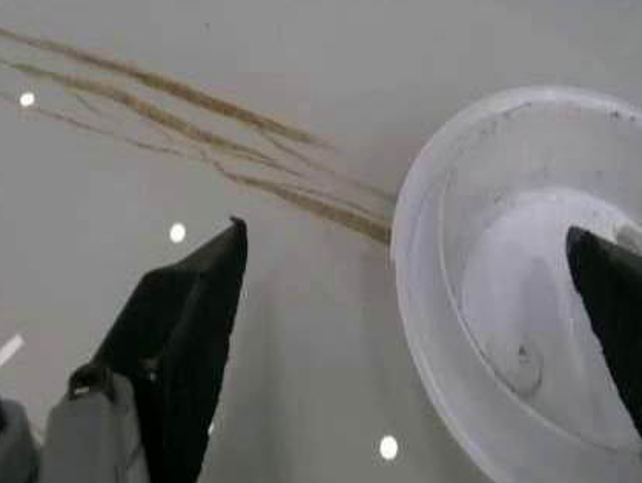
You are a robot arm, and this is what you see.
- the spot at (562, 333) farther than the spot at (137, 449) by: 4.5 cm
- depth at the spot at (550, 442): 9.6 cm
- line length the spot at (455, 406) to the white lid at (532, 291): 4.5 cm
